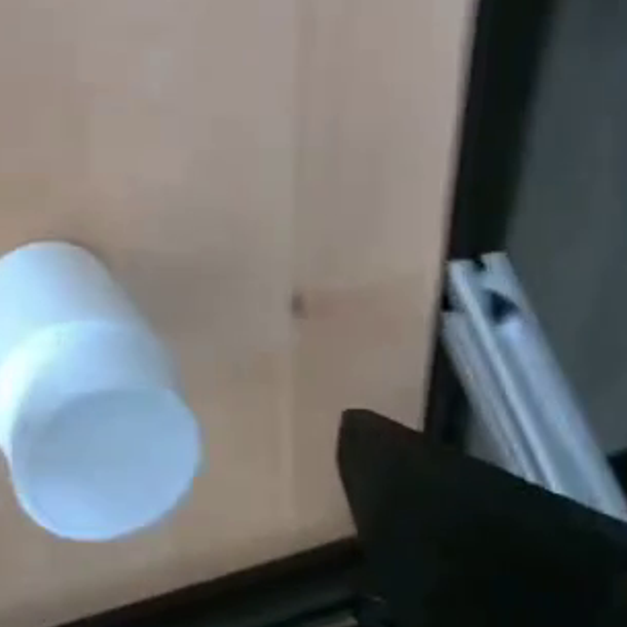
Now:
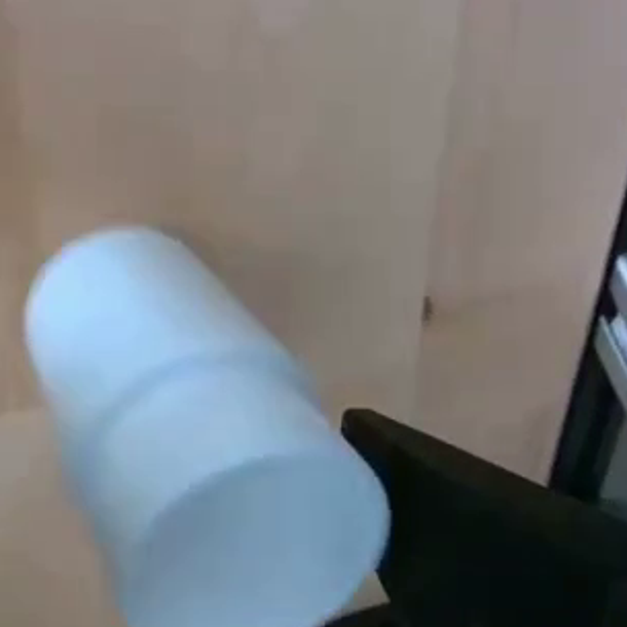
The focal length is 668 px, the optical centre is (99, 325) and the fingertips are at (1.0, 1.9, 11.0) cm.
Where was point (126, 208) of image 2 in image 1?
[47, 227]
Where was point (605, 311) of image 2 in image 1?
[446, 308]
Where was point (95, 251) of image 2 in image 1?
[18, 261]
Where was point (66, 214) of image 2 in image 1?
[0, 233]
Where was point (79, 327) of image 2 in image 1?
[2, 317]
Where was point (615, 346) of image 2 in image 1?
[453, 335]
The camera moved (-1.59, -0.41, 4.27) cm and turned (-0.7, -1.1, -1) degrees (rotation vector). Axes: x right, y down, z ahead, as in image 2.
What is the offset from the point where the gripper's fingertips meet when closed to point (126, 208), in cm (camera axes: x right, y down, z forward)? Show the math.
In image 1: (47, 227)
Lens distortion: small
Without the rotation = (47, 227) rotated by (0.7, 1.1, 1) degrees = (62, 218)
Disparity in x = 62 - 126 = -64 px
Pixels from centre = 62 - 99 = -37 px
Depth = (focal length * move right - pixels from centre * move ahead) / disparity = (668 * (-1.59) - (-37) * 4.27) / (-64) = (-1062.12 - (-157.99)) / (-64) = -904.13 / (-64) = 14.1 cm
Right of the camera = (x - centre x) * depth / focal length = (126 - 99) * 14.1 / 668 = 0.6 cm
Down from the camera = (y - centre y) * depth / focal length = (208 - 325) * 14.1 / 668 = -2.5 cm
From the fingertips = (right, down, depth) - fingertips = (0.6, -2.5, 14.1) - (1.0, 1.9, 11.0) = (-0.4, -4.4, 3.1) cm
If I closed now, would that point be between the fingertips? no
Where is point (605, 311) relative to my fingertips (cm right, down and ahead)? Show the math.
In image 1: (446, 308)
Lens distortion: small
Without the rotation = (446, 308) rotated by (0.7, 1.1, 1) degrees = (463, 306)
Disparity in x = 463 - 605 = -142 px
Pixels from centre = 463 - 99 = 364 px
Depth = (focal length * move right - pixels from centre * move ahead) / disparity = (668 * (-1.59) - 364 * 4.27) / (-142) = (-1062.12 - 1554.28) / (-142) = -2616.4 / (-142) = 18.4 cm
Right of the camera ~ 14.1 cm
Down from the camera ~ -0.4 cm
From the fingertips = (right, down, depth) - fingertips = (14.1, -0.4, 18.4) - (1.0, 1.9, 11.0) = (13.1, -2.3, 7.4) cm
If I closed now, would that point be between the fingertips? no
